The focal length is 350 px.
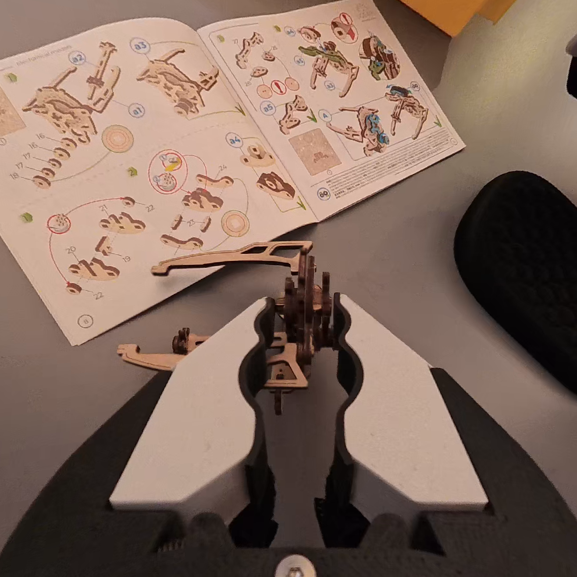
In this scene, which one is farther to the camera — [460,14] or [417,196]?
[460,14]

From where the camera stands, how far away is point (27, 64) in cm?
20.0

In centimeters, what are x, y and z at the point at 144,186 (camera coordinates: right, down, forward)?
(-7.3, -5.0, 19.6)

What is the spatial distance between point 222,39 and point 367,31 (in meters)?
0.12

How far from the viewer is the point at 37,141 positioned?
7.51 inches

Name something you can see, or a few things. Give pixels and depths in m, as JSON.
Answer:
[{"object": "partly built wooden model", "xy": [302, 320], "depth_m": 0.143}]

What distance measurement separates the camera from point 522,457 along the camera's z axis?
65 mm

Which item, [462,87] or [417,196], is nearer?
[417,196]

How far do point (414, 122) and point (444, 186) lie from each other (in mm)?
54

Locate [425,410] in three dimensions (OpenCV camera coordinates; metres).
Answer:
(0.032, 0.029, 0.077)

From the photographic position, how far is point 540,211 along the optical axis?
0.871 ft

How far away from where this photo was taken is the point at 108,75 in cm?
20.7

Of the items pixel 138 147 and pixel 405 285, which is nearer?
pixel 138 147

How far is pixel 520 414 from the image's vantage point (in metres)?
0.23

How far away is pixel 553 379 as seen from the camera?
0.24m

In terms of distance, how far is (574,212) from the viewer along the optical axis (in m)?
0.28

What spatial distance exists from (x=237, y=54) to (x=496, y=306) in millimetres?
239
